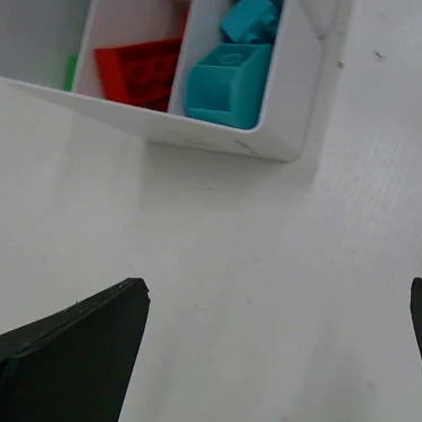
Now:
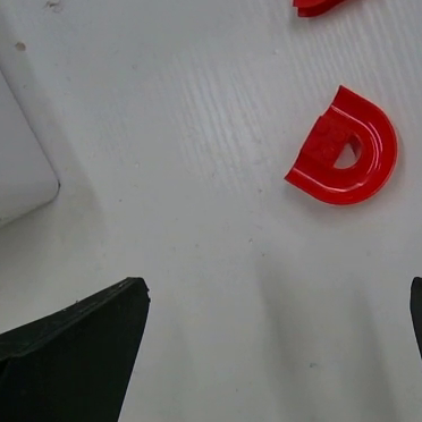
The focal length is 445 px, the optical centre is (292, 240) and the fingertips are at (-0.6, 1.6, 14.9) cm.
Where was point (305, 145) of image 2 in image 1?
out of view
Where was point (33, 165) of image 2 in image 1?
[297, 135]
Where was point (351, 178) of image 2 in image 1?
out of view
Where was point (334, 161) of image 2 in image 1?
out of view
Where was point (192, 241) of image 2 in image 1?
[353, 248]
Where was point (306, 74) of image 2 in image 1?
out of view
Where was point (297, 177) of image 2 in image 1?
out of view
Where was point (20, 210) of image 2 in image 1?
[268, 155]
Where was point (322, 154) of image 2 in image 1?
out of view
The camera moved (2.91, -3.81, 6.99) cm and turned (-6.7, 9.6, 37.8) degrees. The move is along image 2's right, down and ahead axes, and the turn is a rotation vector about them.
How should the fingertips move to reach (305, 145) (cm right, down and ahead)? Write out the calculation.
Match in image 1: out of view, so can't triangulate
Estimated depth ≈ 19.1 cm
Right of the camera = (x - centre x) × depth / focal length = (305 - 292) × 19.1 / 445 = 0.6 cm
Down from the camera = (y - centre y) × depth / focal length = (145 - 240) × 19.1 / 445 = -4.1 cm
Offset = (right, down, depth) - fingertips = (0.6, -4.1, 19.1) - (-0.6, 1.6, 14.9) = (1.2, -5.7, 4.2) cm
Between the fingers? no
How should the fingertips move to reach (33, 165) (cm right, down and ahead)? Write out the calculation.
Match in image 1: (297, 135)
Lens distortion: small
With the camera's turn undone = (297, 135) rotated by (6.7, -9.6, -37.8) degrees = (139, 124)
Parallax in x = 139 - 33 = 106 px
Pixels from centre = 139 - 292 = -153 px
Depth = (focal length × move right - pixels from centre × move ahead) / parallax = (445 × 2.91 - (-153) × 6.99) / 106 = (1294.95 - (-1069.47)) / 106 = 2364.42 / 106 = 22.3 cm
Right of the camera = (x - centre x) × depth / focal length = (33 - 292) × 22.3 / 445 = -13.0 cm
Down from the camera = (y - centre y) × depth / focal length = (165 - 240) × 22.3 / 445 = -3.8 cm
Offset = (right, down, depth) - fingertips = (-13.0, -3.8, 22.3) - (-0.6, 1.6, 14.9) = (-12.4, -5.4, 7.4) cm
Between the fingers? no
